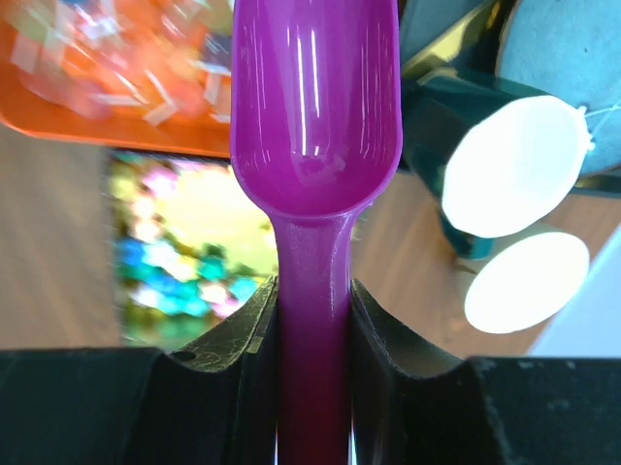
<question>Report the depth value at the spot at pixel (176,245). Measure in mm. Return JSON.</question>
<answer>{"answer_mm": 308}</answer>
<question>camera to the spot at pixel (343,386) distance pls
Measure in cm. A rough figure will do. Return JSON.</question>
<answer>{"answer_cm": 12}</answer>
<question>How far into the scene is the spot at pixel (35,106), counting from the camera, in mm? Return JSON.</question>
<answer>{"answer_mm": 218}</answer>
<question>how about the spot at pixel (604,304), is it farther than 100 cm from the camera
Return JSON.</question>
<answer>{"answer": false}</answer>
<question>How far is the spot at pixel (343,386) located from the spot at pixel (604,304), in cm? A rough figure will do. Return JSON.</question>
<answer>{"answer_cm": 47}</answer>
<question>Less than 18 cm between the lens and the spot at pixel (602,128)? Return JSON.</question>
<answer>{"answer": false}</answer>
